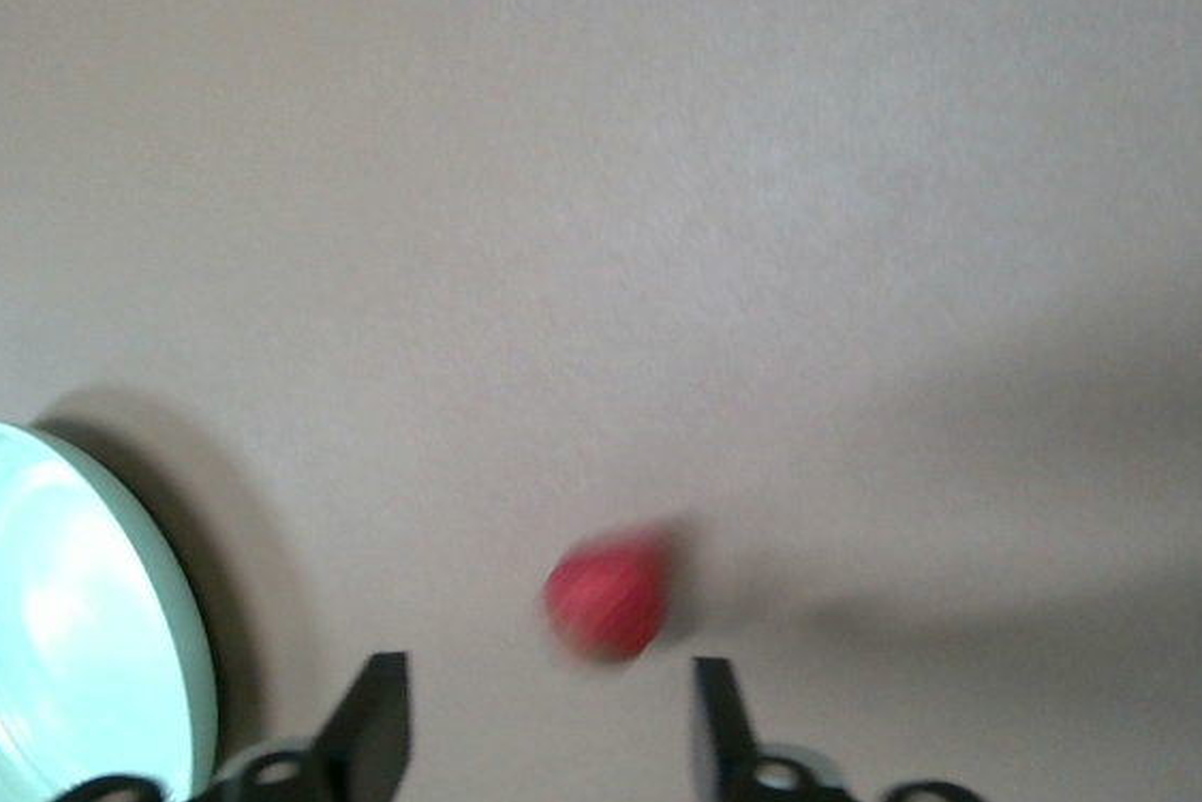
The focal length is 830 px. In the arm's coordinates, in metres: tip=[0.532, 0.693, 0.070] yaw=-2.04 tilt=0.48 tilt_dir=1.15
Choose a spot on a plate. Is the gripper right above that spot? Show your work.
Plate: pixel (63, 666)
Where the gripper would land: (651, 613)
Offset right in the image: about -0.276 m
Offset up in the image: about -0.077 m
Image right, in the arm's axes = (cos(yaw), sin(yaw)) = (cos(-2.04), sin(-2.04)) = (-0.452, -0.892)
Image up, in the arm's axes = (-sin(yaw), cos(yaw)) = (0.892, -0.452)
Move = offset right * image right + offset up * image up = -0.276 * (-0.452, -0.892) + (-0.077) * (0.892, -0.452) = (0.056, 0.281) m
New position = tip + move = (0.532, 0.693) + (0.056, 0.281) = (0.588, 0.974) m
Length of the move = sqrt(0.056^2 + 0.281^2) = 0.287 m
Lined up (within 0.02 m)? 0.287 >= 0.02, so no
